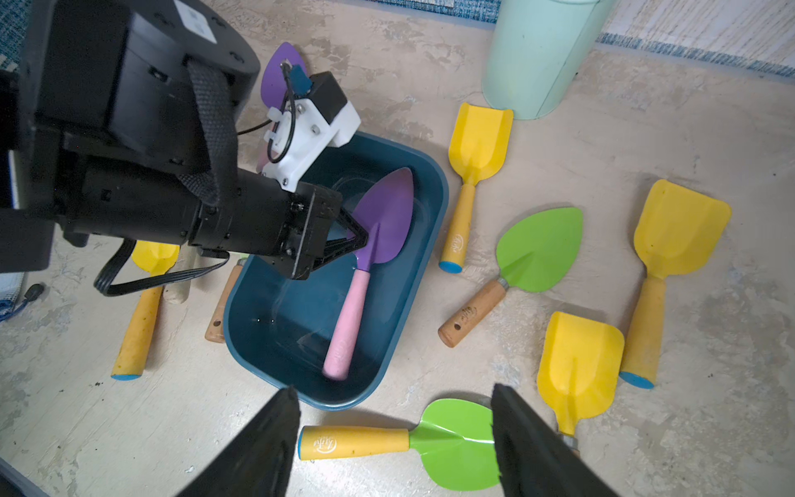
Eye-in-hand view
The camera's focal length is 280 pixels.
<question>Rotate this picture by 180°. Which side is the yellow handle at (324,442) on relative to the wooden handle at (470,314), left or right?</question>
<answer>right</answer>
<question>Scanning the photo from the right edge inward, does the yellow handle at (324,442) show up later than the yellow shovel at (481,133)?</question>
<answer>yes</answer>
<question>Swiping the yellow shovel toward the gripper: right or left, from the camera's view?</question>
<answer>left</answer>
